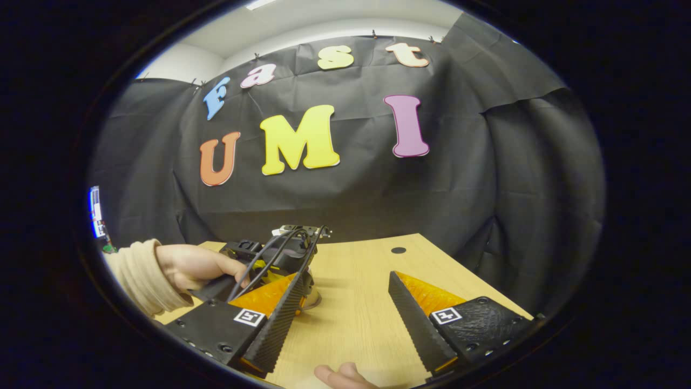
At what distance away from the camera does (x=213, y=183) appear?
2.342 ft

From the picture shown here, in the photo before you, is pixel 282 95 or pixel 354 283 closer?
pixel 354 283

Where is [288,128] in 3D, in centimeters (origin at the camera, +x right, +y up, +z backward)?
(-26.7, 35.7, -68.9)

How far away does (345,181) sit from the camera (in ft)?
2.162

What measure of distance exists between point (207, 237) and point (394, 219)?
1000 mm

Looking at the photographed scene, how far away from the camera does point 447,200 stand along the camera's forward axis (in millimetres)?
631

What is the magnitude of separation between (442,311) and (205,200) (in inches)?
41.09

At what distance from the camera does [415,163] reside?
62.2cm

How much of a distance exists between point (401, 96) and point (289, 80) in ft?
1.993

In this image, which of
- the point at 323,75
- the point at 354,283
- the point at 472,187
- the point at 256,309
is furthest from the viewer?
the point at 323,75

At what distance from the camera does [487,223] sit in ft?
2.005

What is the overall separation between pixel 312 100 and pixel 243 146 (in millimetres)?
421

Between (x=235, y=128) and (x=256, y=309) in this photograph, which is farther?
(x=235, y=128)

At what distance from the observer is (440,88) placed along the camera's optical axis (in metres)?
0.564

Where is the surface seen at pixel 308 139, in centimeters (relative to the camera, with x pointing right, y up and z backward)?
(-16.3, 28.2, -67.7)

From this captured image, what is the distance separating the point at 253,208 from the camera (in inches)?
27.36

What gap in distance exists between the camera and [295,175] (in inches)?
27.01
